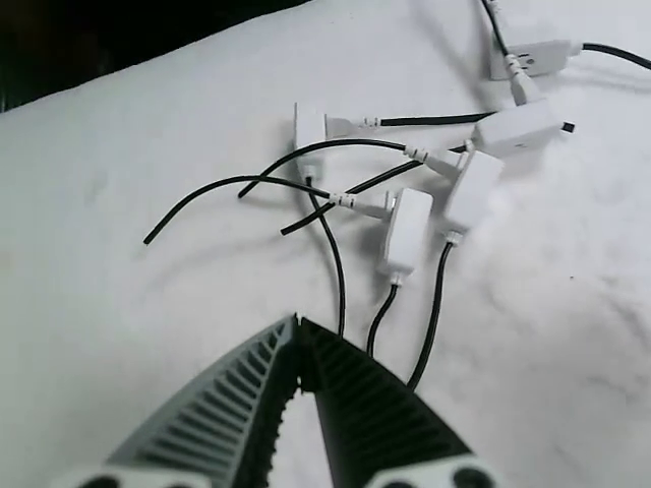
Q: how far away is the surface at (311,428) from the surface at (208,330)
(in cm)
A: ~7.7 cm
Q: how far away is the surface at (16,453) from the surface at (313,298)
(in cm)
A: ~18.2 cm
Q: What's the distance from my viewpoint to the surface at (168,424), in cm?
A: ~9.0 cm
Q: The surface at (444,64) is less than 20 cm from camera, true?
A: Nope
Q: Give the depth of the surface at (176,471) relative to the camera. (in cm)
A: ~8.0 cm
Q: What is the distance between the camera and the surface at (313,298), in cm?
A: ~25.6 cm
Q: Guess how far the surface at (16,453) is from the lens. (in cm)
A: ~25.1 cm
